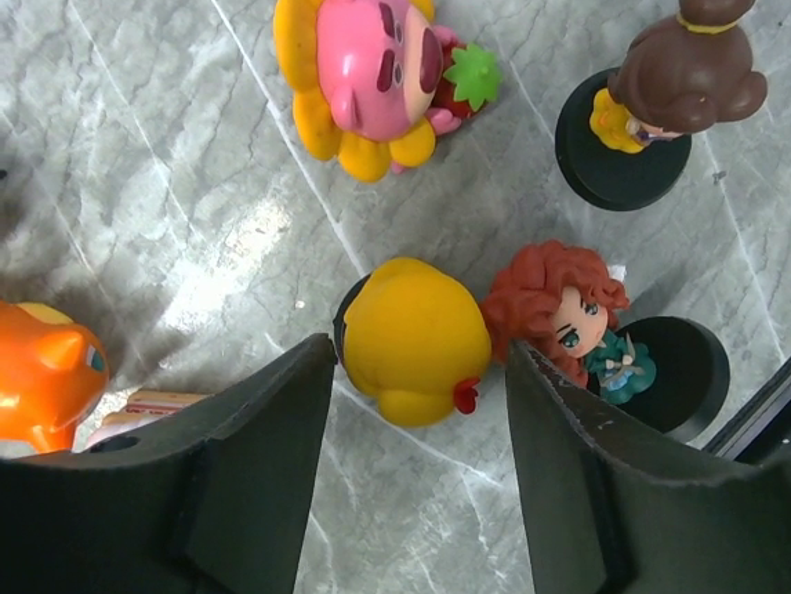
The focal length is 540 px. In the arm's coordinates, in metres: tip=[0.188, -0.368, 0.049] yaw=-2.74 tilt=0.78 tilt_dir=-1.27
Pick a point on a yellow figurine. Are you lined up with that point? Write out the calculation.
Yellow figurine: at (416, 337)
Going straight down, the gripper lands at: (418, 349)
Offset right in the picture ≈ -0.002 m
Offset up in the picture ≈ 0.007 m
Picture right, in the arm's axes = (cos(yaw), sin(yaw)) = (cos(-2.74), sin(-2.74)) = (-0.920, -0.391)
Picture up, in the arm's axes = (-sin(yaw), cos(yaw)) = (0.391, -0.920)
Move = offset right · picture right + offset up · picture up = -0.002 · (-0.920, -0.391) + 0.007 · (0.391, -0.920) = (0.005, -0.006) m
Target = tip + move = (0.188, -0.368) + (0.005, -0.006) = (0.193, -0.374) m
Distance to move = √(0.005² + (-0.006)²) = 0.008 m
Lined up (within 0.02 m)? 0.008 < 0.02, so yes
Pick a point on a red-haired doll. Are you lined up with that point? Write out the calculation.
Red-haired doll: at (557, 299)
Going straight down, the gripper lands at: (418, 349)
Offset right in the picture ≈ 0.039 m
Offset up in the picture ≈ 0.014 m
Picture right, in the arm's axes = (cos(yaw), sin(yaw)) = (cos(-2.74), sin(-2.74)) = (-0.920, -0.391)
Picture up, in the arm's axes = (-sin(yaw), cos(yaw)) = (0.391, -0.920)
Move = offset right · picture right + offset up · picture up = 0.039 · (-0.920, -0.391) + 0.014 · (0.391, -0.920) = (-0.030, -0.028) m
Target = tip + move = (0.188, -0.368) + (-0.030, -0.028) = (0.158, -0.396) m
Distance to move = √((-0.030)² + (-0.028)²) = 0.041 m
Lined up (within 0.02 m)? 0.041 ≥ 0.02, so no
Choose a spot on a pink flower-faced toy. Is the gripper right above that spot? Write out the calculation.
Pink flower-faced toy: at (366, 61)
Going straight down, the gripper lands at: (418, 349)
Offset right in the picture ≈ -0.013 m
Offset up in the picture ≈ 0.070 m
Picture right, in the arm's axes = (cos(yaw), sin(yaw)) = (cos(-2.74), sin(-2.74)) = (-0.920, -0.391)
Picture up, in the arm's axes = (-sin(yaw), cos(yaw)) = (0.391, -0.920)
Move = offset right · picture right + offset up · picture up = -0.013 · (-0.920, -0.391) + 0.070 · (0.391, -0.920) = (0.039, -0.059) m
Target = tip + move = (0.188, -0.368) + (0.039, -0.059) = (0.227, -0.427) m
Distance to move = √(0.039² + (-0.059)²) = 0.071 m
Lined up (within 0.02 m)? 0.071 ≥ 0.02, so no
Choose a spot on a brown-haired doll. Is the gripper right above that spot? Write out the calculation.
Brown-haired doll: at (685, 80)
Going straight down, the gripper lands at: (418, 349)
Offset right in the picture ≈ 0.062 m
Offset up in the picture ≈ 0.068 m
Picture right, in the arm's axes = (cos(yaw), sin(yaw)) = (cos(-2.74), sin(-2.74)) = (-0.920, -0.391)
Picture up, in the arm's axes = (-sin(yaw), cos(yaw)) = (0.391, -0.920)
Move = offset right · picture right + offset up · picture up = 0.062 · (-0.920, -0.391) + 0.068 · (0.391, -0.920) = (-0.030, -0.087) m
Target = tip + move = (0.188, -0.368) + (-0.030, -0.087) = (0.158, -0.455) m
Distance to move = √((-0.030)² + (-0.087)²) = 0.092 m
Lined up (within 0.02 m)? 0.092 ≥ 0.02, so no
